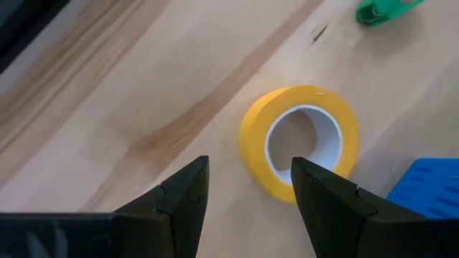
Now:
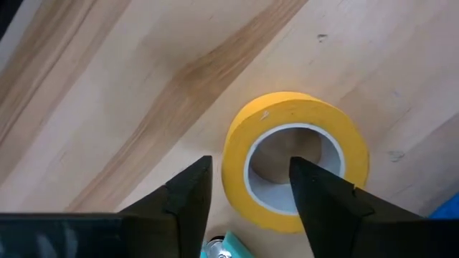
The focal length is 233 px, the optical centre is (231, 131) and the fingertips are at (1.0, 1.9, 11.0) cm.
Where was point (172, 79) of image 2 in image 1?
[130, 150]
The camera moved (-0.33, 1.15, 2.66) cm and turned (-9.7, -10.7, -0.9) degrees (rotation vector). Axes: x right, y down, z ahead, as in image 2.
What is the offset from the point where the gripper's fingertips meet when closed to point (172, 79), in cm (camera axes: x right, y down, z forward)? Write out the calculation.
In image 1: (130, 150)
Lens distortion: small
With the camera's turn undone = (130, 150) rotated by (9.7, 10.7, 0.9) degrees = (178, 109)
Shift in y = 109 - 79 = 30 px
Pixels from centre = 109 - 131 = -22 px
Depth = (focal length * move down - pixels from centre * move ahead) / shift = (233 * 1.15 - (-22) * 2.66) / 30 = (267.95 - (-58.52)) / 30 = 326.47 / 30 = 10.9 cm
Right of the camera = (x - centre x) * depth / focal length = (172 - 231) * 10.9 / 233 = -2.8 cm
Down from the camera = (y - centre y) * depth / focal length = (79 - 131) * 10.9 / 233 = -2.4 cm
Offset = (right, down, depth) - fingertips = (-2.8, -2.4, 10.9) - (1.0, 1.9, 11.0) = (-3.8, -4.3, -0.1) cm
Would closing now pinch that exact spot? no
